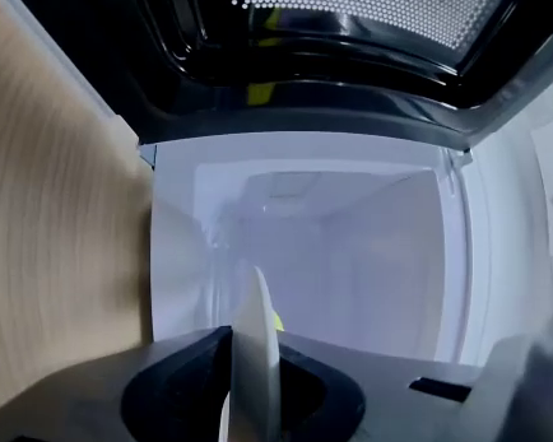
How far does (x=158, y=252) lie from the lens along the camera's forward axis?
0.330 feet

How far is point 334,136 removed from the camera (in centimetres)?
10.9

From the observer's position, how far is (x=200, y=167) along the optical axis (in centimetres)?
11.1

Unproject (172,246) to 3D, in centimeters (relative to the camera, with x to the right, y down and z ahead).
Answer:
(-6.2, 1.5, 10.4)

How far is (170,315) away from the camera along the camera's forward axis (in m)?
0.099

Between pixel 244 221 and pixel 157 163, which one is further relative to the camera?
pixel 244 221

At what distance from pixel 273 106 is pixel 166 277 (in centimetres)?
11.2

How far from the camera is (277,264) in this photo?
0.345 meters

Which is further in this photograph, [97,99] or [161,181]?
[161,181]

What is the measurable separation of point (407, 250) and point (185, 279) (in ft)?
0.696

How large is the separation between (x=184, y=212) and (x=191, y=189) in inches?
0.60

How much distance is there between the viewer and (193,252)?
10.8 centimetres

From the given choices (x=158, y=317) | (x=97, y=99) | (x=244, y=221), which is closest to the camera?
(x=97, y=99)

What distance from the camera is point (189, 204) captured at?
109 millimetres

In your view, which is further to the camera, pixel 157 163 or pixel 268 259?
pixel 268 259

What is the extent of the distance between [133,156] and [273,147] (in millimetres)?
86

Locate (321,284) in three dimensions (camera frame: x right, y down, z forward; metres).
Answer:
(0.086, 0.116, 0.351)

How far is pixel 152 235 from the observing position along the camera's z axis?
101 millimetres

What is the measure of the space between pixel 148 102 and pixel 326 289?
36.6cm

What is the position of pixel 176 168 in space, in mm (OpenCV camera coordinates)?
(-61, -34, 108)

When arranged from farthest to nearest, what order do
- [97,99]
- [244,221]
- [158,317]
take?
[244,221] → [158,317] → [97,99]

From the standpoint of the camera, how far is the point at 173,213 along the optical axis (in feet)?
0.348

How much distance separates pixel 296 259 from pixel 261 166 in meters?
0.259
